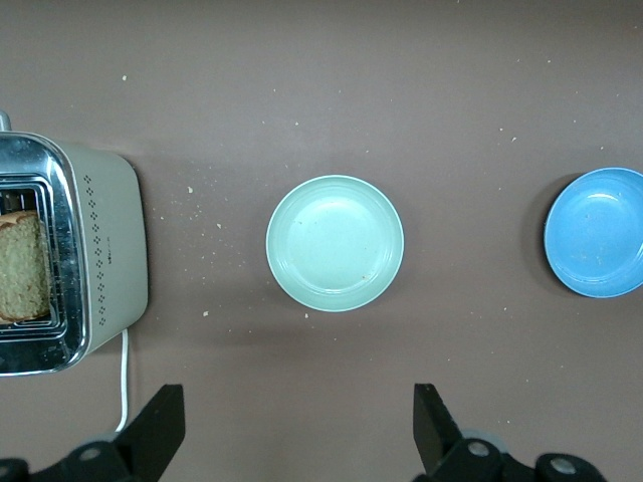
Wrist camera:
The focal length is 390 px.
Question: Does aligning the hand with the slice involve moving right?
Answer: Nope

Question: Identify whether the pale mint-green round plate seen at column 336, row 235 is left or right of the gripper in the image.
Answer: My answer: right.

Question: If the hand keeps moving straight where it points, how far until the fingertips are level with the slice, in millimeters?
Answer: 217 millimetres ahead.

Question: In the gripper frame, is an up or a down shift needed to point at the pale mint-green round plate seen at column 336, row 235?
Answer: Shift up.

